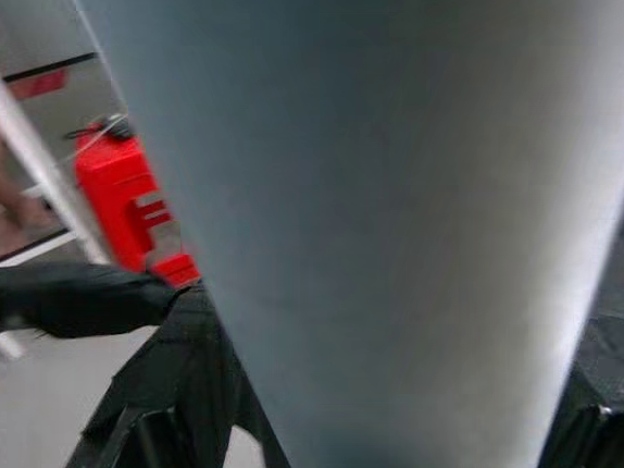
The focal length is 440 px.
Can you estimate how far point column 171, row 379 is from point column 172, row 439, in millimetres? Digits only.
8
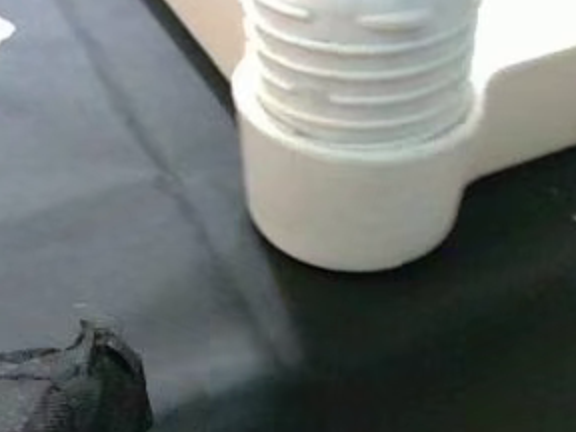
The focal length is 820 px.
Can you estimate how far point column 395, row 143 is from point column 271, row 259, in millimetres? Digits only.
53
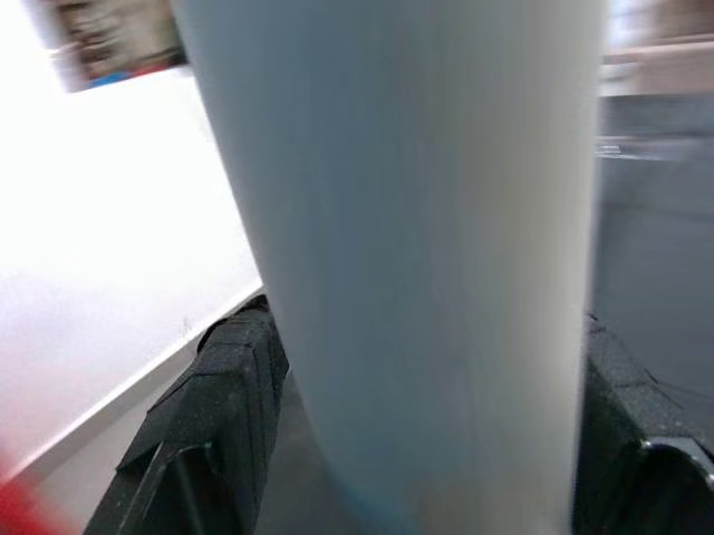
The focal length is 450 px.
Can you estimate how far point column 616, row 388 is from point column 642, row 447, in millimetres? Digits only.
9
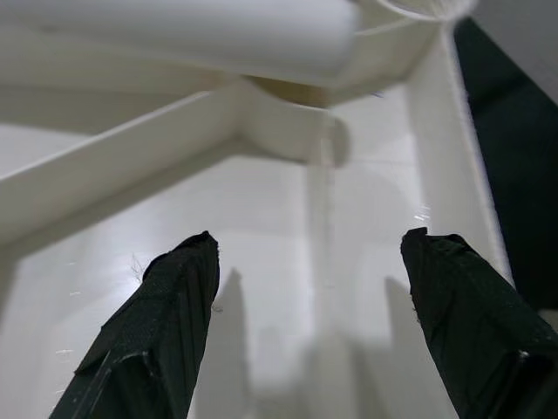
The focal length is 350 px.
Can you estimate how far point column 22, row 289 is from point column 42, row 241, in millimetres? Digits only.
19
